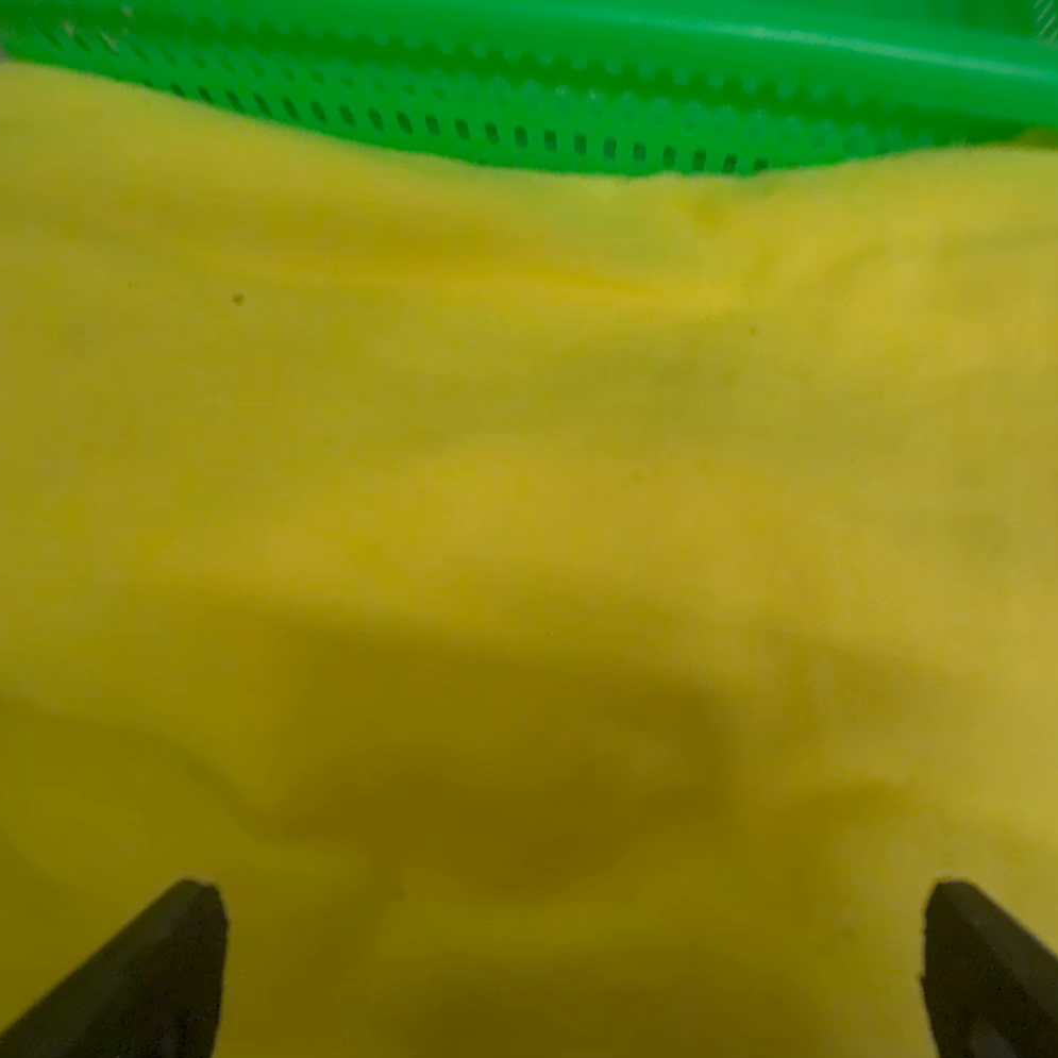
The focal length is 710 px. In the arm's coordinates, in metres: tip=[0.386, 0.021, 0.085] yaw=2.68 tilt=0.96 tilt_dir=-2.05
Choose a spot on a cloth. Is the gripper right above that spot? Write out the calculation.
Cloth: at (553, 574)
Where the gripper would land: (563, 930)
Error right in the picture ≈ -0.003 m
Error up in the picture ≈ 0.059 m
Picture right, in the arm's axes = (cos(yaw), sin(yaw)) = (cos(2.68), sin(2.68)) = (-0.895, 0.445)
Picture up, in the arm's axes = (-sin(yaw), cos(yaw)) = (-0.445, -0.895)
Move = error right × picture right + error up × picture up = -0.003 × (-0.895, 0.445) + 0.059 × (-0.445, -0.895) = (-0.024, -0.054) m
New position = tip + move = (0.386, 0.021) + (-0.024, -0.054) = (0.362, -0.033) m
Length of the move = √((-0.024)² + (-0.054)²) = 0.059 m
Lined up (within 0.02 m)? 0.059 ≥ 0.02, so no
